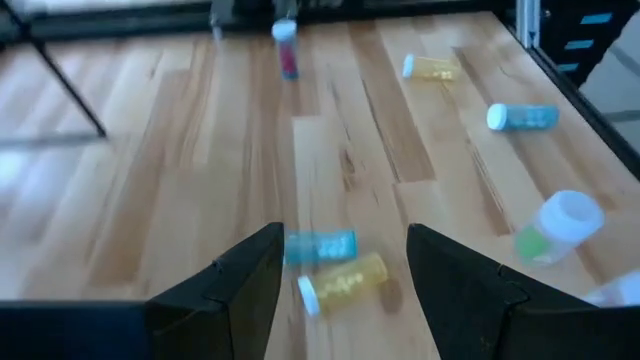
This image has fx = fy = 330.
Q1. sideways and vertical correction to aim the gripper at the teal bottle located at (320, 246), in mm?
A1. left: 12, then down: 75

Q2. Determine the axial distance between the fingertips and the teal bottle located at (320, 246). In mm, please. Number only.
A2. 120

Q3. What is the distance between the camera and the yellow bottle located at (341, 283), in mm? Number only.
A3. 243

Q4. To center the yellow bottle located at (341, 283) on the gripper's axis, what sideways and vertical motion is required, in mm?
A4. right: 4, then down: 99

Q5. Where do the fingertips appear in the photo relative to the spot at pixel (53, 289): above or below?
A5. above

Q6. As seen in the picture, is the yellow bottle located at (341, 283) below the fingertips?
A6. yes

